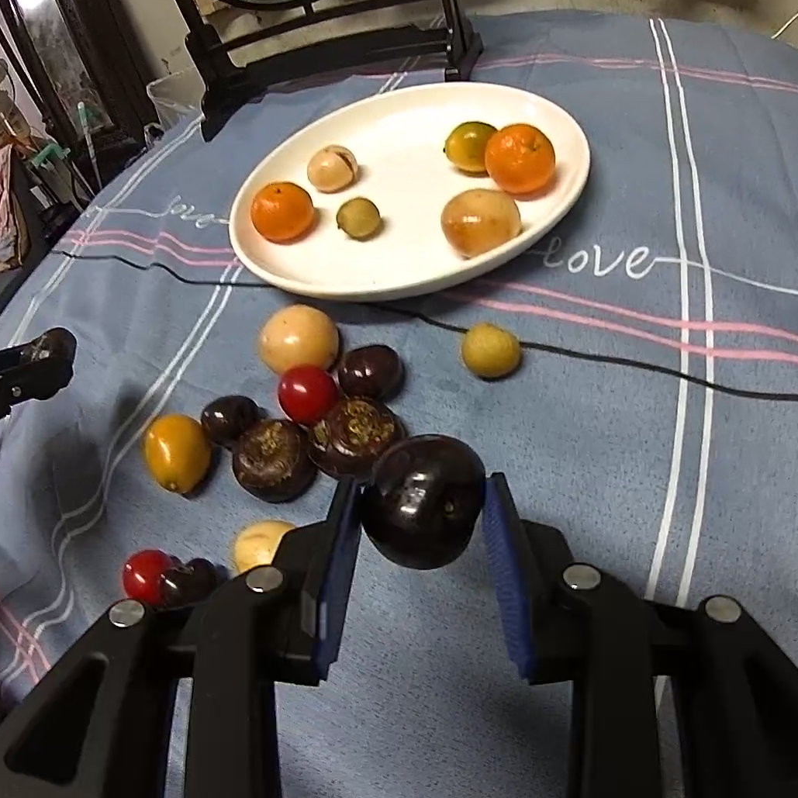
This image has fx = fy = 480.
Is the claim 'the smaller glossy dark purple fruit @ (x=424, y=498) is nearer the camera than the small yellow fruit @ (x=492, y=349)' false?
no

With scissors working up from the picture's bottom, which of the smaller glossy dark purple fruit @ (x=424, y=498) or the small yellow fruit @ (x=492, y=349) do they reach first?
the smaller glossy dark purple fruit

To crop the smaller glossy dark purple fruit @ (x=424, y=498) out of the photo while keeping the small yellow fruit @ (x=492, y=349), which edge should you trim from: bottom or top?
bottom

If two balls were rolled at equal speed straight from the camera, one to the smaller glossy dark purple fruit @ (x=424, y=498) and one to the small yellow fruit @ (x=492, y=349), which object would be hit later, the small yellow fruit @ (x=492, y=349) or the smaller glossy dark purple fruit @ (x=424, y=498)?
the small yellow fruit

